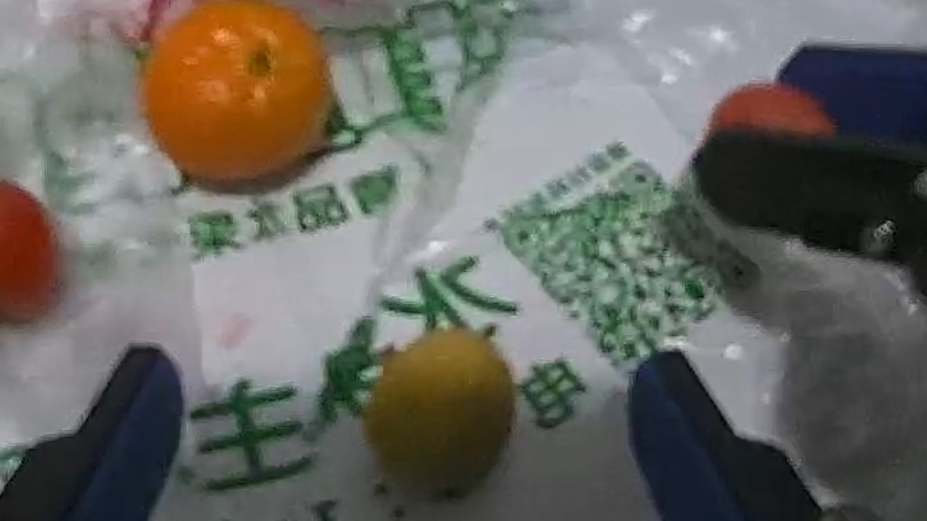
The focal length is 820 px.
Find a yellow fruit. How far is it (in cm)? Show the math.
Pixel: (438, 418)
Opposite edges: (415, 487), (467, 331)
Apparent size = sqrt((467 - 415)^2 + (487 - 331)^2) = 164 px
True size ≈ 2.7 cm
Distance from the camera = focal length * true size / apparent size = 820 * 2.7 / 164 = 13.5 cm
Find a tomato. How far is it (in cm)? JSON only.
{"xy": [757, 105], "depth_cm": 14.1}
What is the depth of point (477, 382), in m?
0.128
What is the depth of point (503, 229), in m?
0.173
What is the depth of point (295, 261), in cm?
16.8
